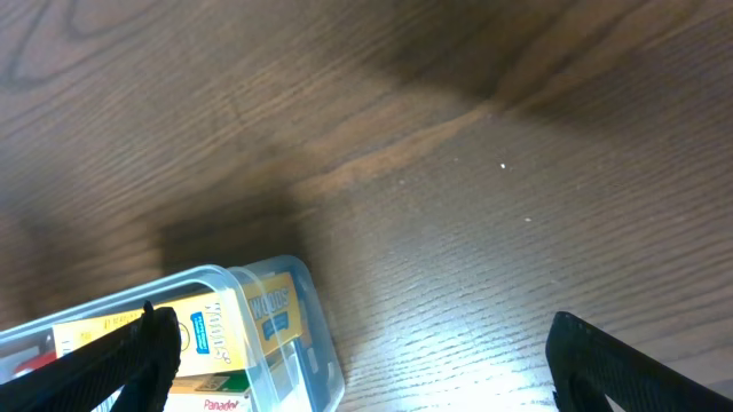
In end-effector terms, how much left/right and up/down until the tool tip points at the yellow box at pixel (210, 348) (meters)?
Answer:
0.080m to the left, 0.077m down
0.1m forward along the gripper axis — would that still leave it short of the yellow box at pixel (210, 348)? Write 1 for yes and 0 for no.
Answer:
0
